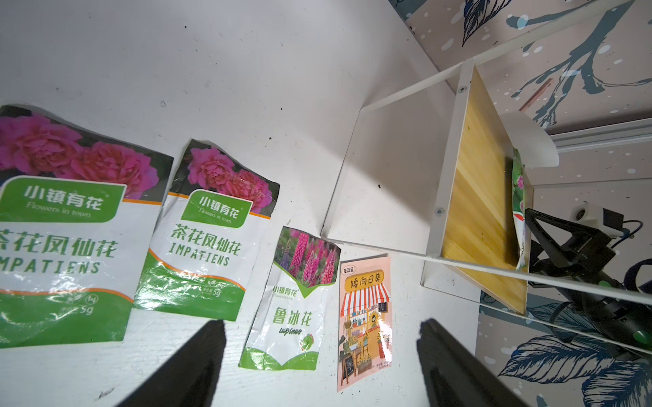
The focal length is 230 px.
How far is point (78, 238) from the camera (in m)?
0.171
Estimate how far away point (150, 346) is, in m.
0.199
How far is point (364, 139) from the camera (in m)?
0.374
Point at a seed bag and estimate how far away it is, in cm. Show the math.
Position in the image: (82, 192)
Opposite edges: (86, 131), (86, 342)
Size in pixels = 342 - 131 = 211 px
True size ≈ 15.1 cm
Depth = focal length × true size / size in pixels = 230 × 15.1 / 211 = 16.5 cm
